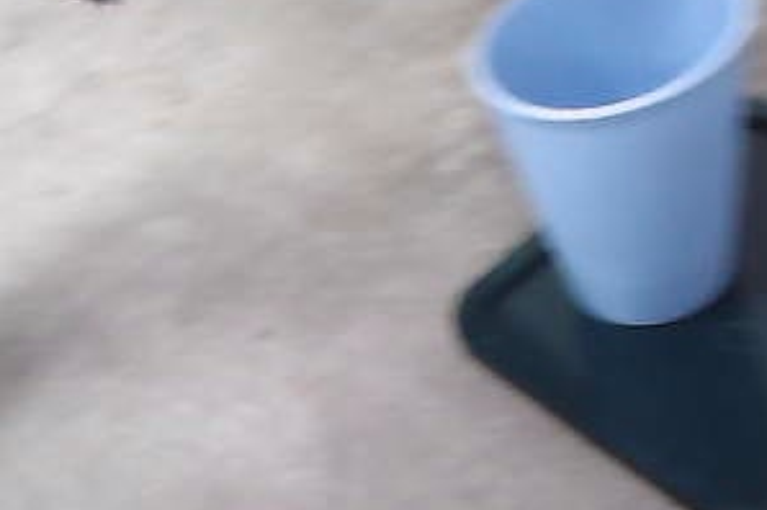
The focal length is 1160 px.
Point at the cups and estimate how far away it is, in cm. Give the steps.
Location: (626, 127)
Opposite edges: (496, 125), (745, 144)
Size in the image = √((745 − 496)² + (144 − 125)²) = 250 px
Real size ≈ 8.1 cm
Depth = focal length × real size ÷ size in the image = 1160 × 8.1 ÷ 250 = 37.6 cm
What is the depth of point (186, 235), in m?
0.572
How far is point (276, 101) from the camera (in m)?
0.622
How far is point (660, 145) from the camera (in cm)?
35.0
